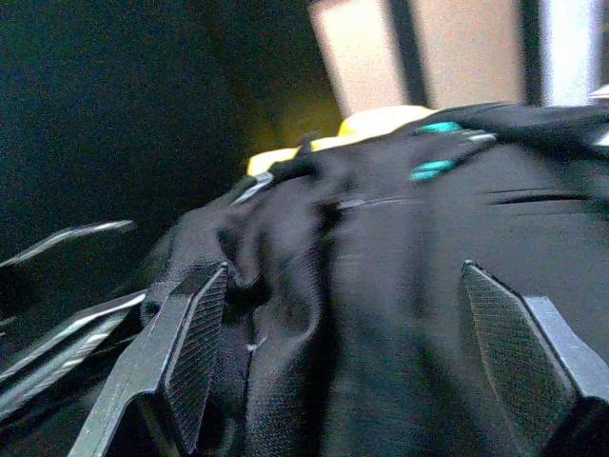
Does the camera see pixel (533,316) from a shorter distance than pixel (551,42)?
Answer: Yes.
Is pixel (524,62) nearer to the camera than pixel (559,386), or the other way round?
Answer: Pixel (559,386).
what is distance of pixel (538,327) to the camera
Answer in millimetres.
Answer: ~79 millimeters.
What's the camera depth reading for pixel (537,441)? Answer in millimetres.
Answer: ~76 millimeters.
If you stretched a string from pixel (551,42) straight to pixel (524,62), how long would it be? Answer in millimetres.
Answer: ~76 millimeters.
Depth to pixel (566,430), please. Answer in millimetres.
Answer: ~69 millimeters.
